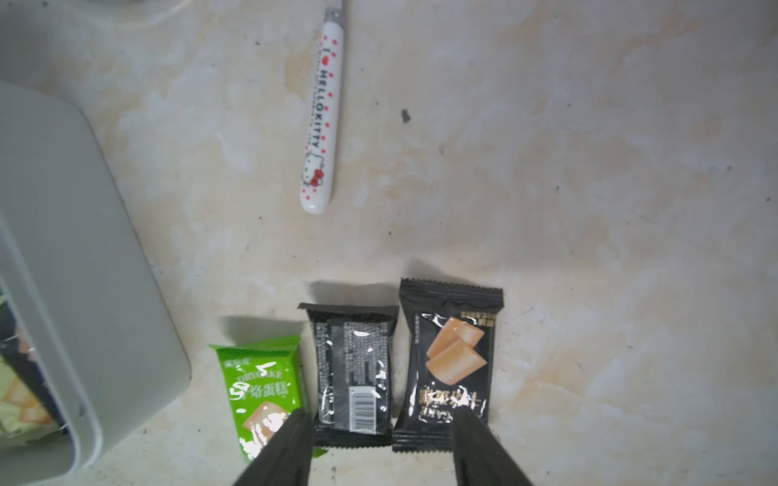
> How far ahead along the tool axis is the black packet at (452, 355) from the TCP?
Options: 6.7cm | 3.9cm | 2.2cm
3.9cm
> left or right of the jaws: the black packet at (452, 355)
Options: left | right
right
